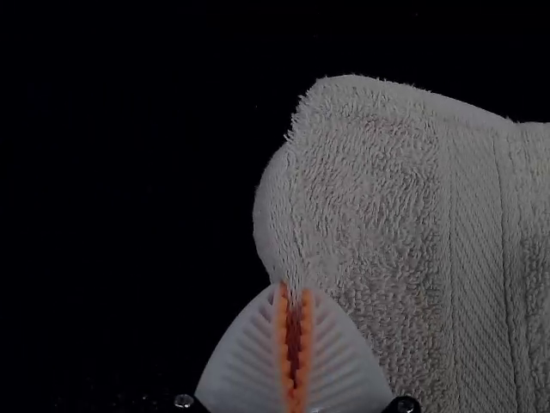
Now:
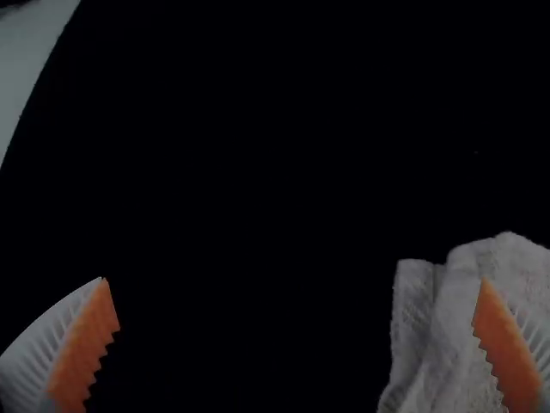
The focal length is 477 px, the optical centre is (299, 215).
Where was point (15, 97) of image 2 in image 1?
out of view
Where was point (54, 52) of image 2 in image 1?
out of view
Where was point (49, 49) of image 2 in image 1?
out of view
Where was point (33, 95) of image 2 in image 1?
out of view
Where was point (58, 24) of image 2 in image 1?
out of view
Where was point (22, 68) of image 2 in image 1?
out of view
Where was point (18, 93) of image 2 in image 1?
out of view
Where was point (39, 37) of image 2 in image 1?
out of view
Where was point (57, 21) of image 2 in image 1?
out of view
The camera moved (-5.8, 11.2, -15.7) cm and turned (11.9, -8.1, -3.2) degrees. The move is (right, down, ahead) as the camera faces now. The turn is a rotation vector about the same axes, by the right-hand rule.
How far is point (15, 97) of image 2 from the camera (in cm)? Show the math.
Match in image 1: out of view, so can't triangulate
Depth by eye ≈ 37.2 cm
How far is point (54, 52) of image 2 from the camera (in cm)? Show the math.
Match in image 1: out of view, so can't triangulate
Depth by eye ≈ 37.7 cm
